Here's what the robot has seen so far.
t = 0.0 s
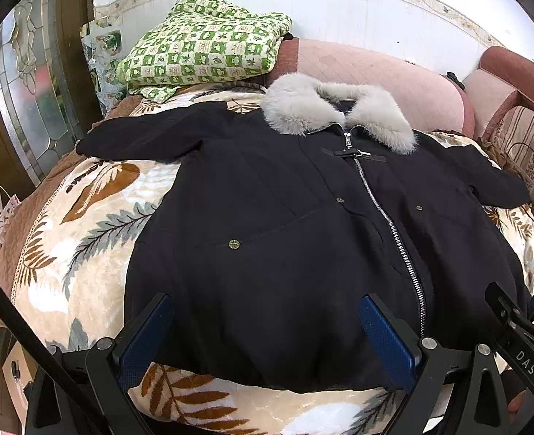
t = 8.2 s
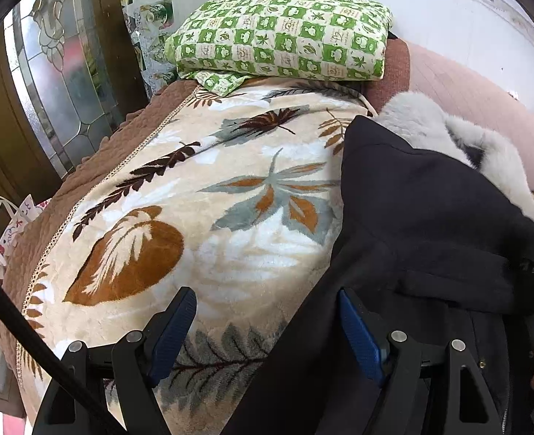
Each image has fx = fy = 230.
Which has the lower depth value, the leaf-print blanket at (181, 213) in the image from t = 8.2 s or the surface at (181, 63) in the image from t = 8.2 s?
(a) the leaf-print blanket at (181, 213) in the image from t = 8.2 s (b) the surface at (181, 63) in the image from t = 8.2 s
a
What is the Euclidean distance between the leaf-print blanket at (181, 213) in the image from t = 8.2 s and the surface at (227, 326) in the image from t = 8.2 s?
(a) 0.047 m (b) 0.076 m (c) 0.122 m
c
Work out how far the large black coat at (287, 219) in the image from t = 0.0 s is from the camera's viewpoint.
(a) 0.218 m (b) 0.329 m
a
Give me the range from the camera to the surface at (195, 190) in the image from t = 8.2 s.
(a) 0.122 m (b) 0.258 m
b
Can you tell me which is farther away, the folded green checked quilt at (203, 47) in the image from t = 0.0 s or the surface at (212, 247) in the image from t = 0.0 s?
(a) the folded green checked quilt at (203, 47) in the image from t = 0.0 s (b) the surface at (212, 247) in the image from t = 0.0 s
a
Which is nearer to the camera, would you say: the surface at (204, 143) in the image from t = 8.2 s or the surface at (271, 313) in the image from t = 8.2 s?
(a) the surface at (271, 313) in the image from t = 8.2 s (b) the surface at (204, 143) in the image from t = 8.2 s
a
